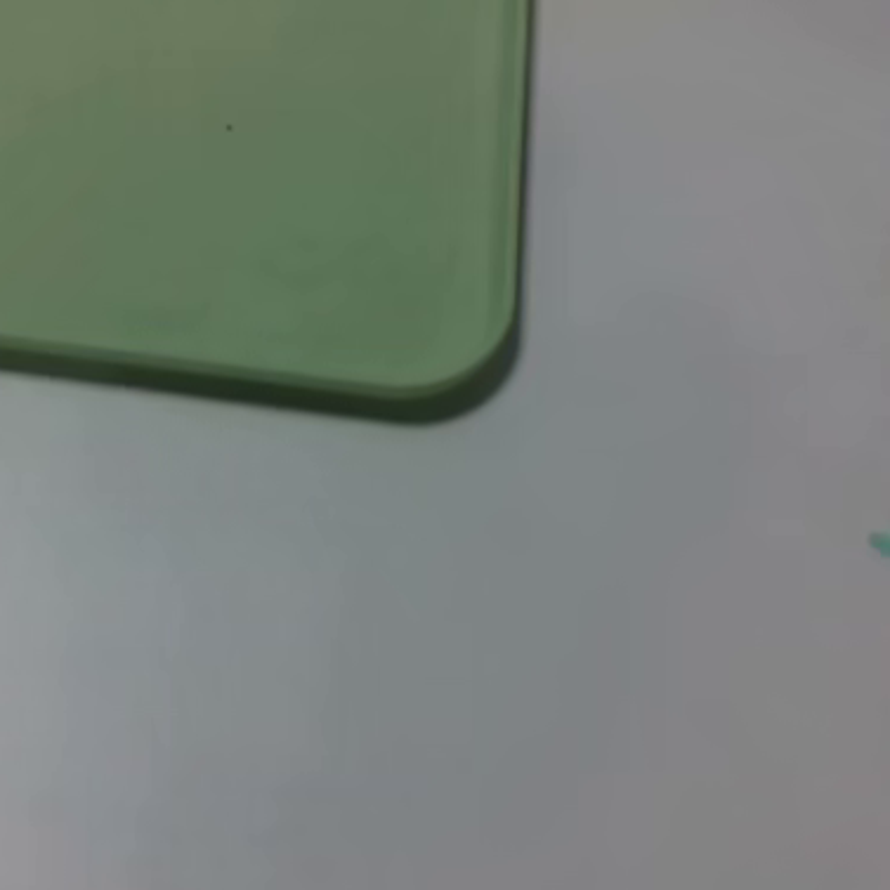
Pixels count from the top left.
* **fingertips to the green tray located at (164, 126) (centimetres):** 29.6
